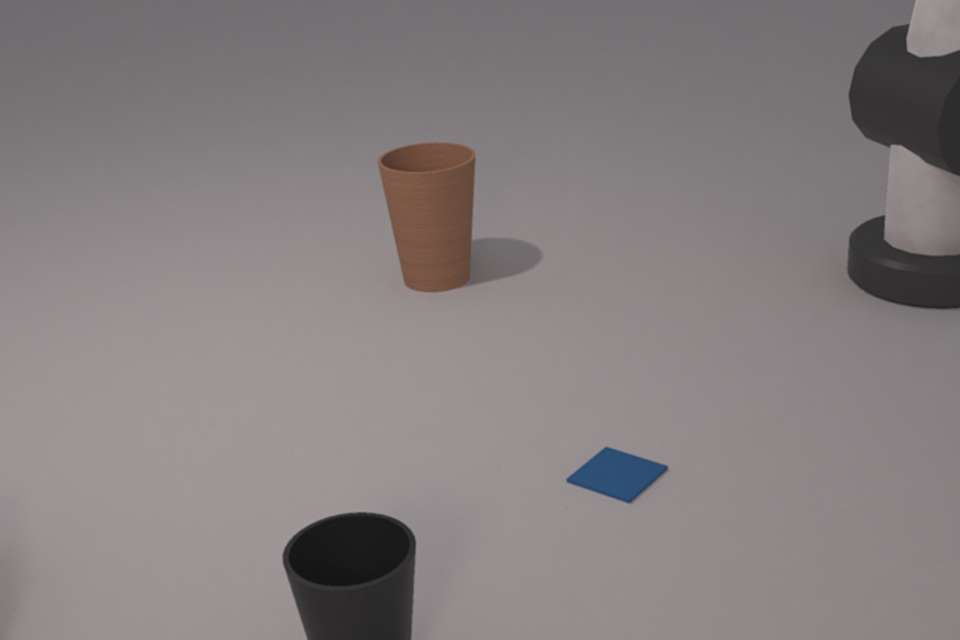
- In this picture, how far from the camera is the tile at column 617, row 474? [m]
- 0.82 m.
- Please tell me the depth of the cup at column 431, row 212 as seen from the camera. [m]
- 1.06 m.
- between the point at column 633, row 462 and the point at column 653, row 147 which is further from camera
- The point at column 653, row 147.
- Length of the straight line joining the cup at column 431, row 212 and the tile at column 617, row 474? [m]
- 0.33 m.
- From the camera, how far is the point at column 52, row 46? [m]
- 2.08 m.
- Which is at less depth: the point at column 33, row 192 or the point at column 436, row 175?
- The point at column 436, row 175.
- Range to the point at column 433, row 203? [m]
- 1.06 m.
